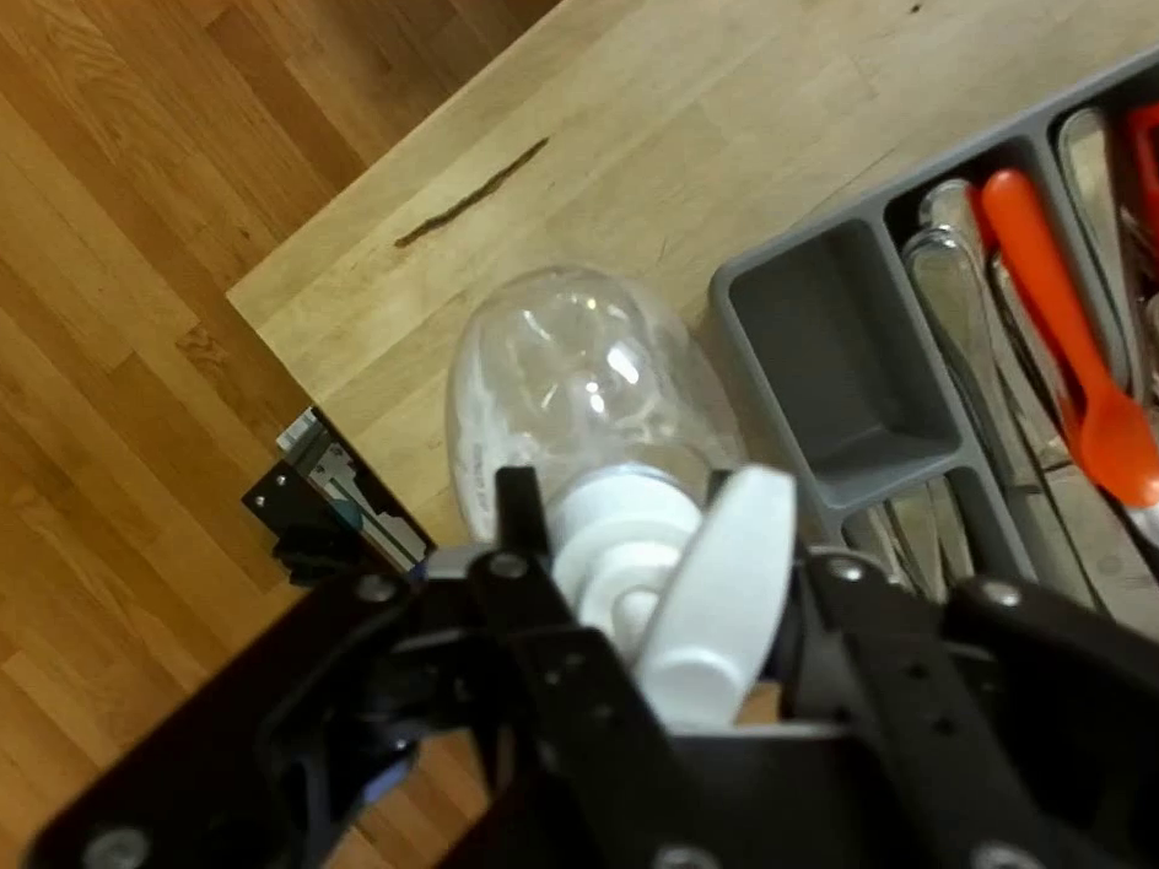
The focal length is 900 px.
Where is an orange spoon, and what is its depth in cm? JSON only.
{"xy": [1111, 441], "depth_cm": 37.6}
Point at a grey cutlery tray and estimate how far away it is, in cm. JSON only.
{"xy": [837, 357], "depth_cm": 40.7}
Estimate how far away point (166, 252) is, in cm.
134.2
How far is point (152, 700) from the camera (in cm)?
153.3
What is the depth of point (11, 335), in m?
1.394
